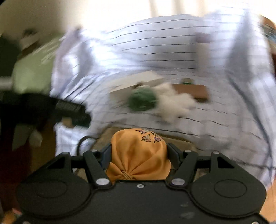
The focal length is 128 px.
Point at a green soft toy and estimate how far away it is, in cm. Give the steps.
Position in the image: (142, 101)
Endpoints: (137, 86), (145, 110)
Apparent size = sqrt((145 - 137)^2 + (110 - 86)^2) = 25 px
True size: about 6.8 cm
Distance from the camera = focal length * true size / apparent size = 128 * 6.8 / 25 = 34.8 cm
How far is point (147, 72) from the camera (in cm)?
42.4
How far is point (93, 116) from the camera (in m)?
0.363
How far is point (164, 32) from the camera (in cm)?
49.8
